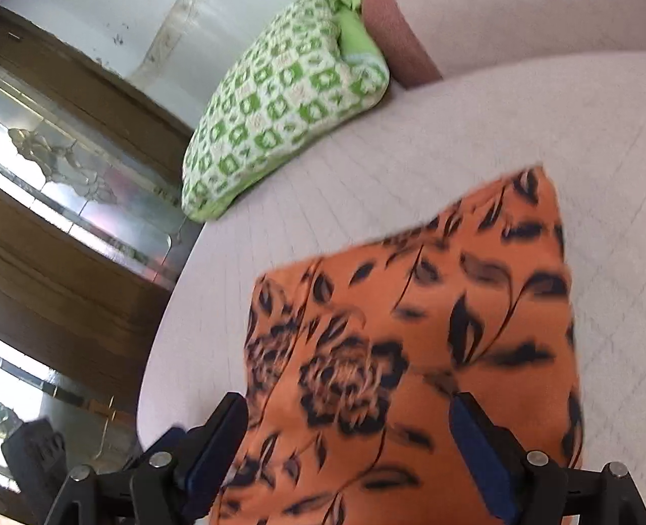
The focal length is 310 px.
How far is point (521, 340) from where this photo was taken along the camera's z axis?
0.403 feet

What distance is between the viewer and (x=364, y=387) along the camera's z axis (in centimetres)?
16.6

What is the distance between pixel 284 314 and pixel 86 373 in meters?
1.060

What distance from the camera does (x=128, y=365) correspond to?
932mm

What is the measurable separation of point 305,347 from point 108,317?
1.038 meters

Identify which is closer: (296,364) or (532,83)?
(296,364)

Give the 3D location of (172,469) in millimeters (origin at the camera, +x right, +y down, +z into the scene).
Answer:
(-41, 52, 60)

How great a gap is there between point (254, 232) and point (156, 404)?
1.180 feet

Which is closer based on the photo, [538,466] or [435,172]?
[538,466]

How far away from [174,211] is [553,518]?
1292 mm

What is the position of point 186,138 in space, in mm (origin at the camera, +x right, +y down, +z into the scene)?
(-571, -532, 1133)

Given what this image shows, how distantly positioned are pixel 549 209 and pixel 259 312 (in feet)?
0.788

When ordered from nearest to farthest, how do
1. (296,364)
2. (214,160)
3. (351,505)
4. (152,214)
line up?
(351,505)
(296,364)
(214,160)
(152,214)

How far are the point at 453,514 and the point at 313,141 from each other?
571 mm

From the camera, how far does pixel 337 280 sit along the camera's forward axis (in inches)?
9.07

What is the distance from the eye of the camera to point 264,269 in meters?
0.426

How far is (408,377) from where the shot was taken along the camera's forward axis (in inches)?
6.05

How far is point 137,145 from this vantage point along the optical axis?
0.999 m

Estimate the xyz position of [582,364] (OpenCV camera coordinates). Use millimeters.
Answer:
(151, 54, 125)

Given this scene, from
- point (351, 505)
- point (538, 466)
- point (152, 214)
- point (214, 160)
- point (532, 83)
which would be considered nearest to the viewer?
point (538, 466)

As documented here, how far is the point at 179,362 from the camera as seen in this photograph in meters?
0.469

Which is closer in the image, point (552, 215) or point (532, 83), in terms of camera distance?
point (552, 215)

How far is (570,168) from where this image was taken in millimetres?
197
